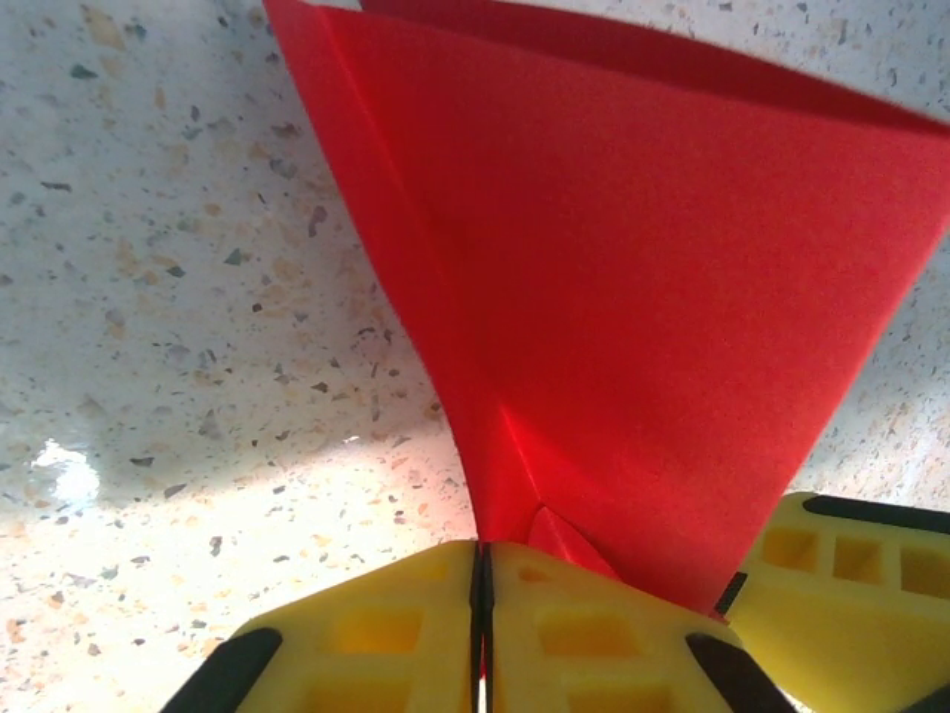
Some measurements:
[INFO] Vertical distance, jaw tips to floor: 0.031 metres
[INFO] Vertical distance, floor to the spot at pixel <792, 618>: 0.044 metres
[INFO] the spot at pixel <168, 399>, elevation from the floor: 0.000 metres
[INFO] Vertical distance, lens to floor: 0.096 metres
